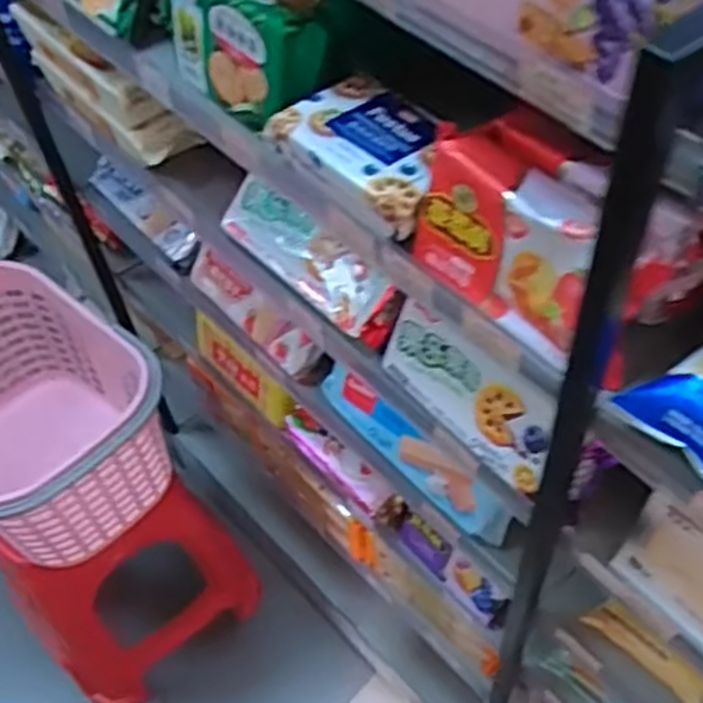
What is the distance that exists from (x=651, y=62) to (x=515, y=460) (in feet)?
1.348

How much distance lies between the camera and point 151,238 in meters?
1.165

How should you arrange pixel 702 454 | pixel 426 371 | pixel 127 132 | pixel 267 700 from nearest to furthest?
1. pixel 702 454
2. pixel 426 371
3. pixel 127 132
4. pixel 267 700

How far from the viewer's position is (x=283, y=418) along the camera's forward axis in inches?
46.05

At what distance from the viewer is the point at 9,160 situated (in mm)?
1562

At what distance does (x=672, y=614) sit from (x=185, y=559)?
102.3 cm

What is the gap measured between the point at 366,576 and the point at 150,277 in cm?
57.9

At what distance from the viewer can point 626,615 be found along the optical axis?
2.575ft

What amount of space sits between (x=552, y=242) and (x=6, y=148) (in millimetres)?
1249

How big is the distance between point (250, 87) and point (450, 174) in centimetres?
23.5

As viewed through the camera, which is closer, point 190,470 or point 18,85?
point 18,85

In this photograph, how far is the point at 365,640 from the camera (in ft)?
5.060

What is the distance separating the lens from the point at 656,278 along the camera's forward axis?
0.518 meters

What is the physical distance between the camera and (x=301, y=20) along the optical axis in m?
0.729

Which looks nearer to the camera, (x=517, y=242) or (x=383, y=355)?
(x=517, y=242)

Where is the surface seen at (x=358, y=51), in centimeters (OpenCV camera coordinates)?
(0.9, -24.2, 72.9)

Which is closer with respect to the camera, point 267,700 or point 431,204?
point 431,204

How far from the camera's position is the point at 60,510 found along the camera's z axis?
44.12 inches

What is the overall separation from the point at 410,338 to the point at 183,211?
1.156ft

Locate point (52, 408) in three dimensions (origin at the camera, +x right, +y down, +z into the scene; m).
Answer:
(-0.473, 0.098, 1.381)

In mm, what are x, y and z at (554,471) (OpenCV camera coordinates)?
(163, 97, 655)

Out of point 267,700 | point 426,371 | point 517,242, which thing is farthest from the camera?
point 267,700

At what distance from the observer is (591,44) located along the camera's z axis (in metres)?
0.476
